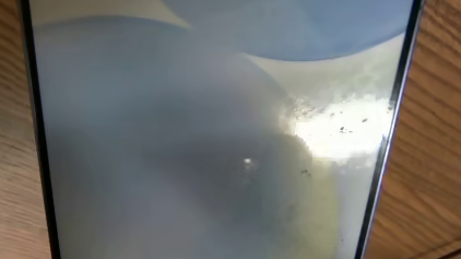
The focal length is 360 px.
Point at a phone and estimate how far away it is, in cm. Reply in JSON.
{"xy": [217, 86], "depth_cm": 7.3}
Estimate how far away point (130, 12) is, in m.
0.067
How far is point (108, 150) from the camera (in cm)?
7.7
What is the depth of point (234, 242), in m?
0.086
